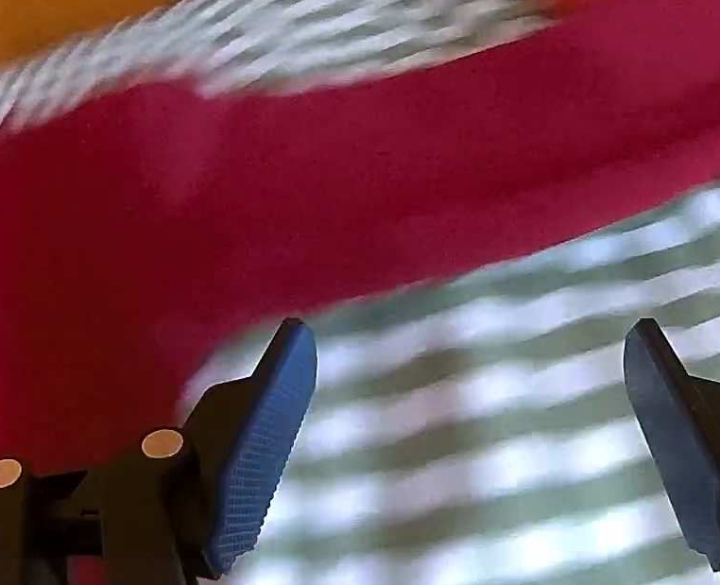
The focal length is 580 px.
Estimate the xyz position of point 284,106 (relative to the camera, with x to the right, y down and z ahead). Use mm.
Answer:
(-42, -97, 300)

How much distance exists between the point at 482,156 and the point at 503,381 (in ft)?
0.329

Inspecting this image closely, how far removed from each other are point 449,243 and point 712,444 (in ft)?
0.486

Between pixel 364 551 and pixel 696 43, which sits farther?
pixel 696 43

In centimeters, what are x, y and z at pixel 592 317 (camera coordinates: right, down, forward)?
(8.5, 1.1, 20.5)

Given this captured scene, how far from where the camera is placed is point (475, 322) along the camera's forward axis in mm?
212

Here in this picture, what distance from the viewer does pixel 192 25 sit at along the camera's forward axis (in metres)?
0.392

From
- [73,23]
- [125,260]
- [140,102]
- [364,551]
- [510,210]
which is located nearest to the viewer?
[364,551]

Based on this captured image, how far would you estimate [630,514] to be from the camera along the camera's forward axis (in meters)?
0.163

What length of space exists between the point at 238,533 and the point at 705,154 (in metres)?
0.198

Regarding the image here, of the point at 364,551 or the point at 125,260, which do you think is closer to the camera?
the point at 364,551

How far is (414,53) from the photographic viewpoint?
0.319 m

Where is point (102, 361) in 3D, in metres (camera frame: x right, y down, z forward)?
(-0.110, 0.033, 0.232)

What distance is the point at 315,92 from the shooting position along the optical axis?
0.302 meters

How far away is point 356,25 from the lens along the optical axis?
0.346 meters

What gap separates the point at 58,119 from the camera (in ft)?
1.045

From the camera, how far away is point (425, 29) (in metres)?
0.330

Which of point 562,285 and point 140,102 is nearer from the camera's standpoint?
point 562,285

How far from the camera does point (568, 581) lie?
6.13 inches

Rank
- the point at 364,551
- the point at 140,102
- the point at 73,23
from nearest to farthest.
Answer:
the point at 364,551
the point at 140,102
the point at 73,23

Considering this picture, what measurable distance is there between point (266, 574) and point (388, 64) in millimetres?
269

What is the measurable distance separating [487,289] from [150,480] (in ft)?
0.551

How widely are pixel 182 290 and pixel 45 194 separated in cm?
11.9
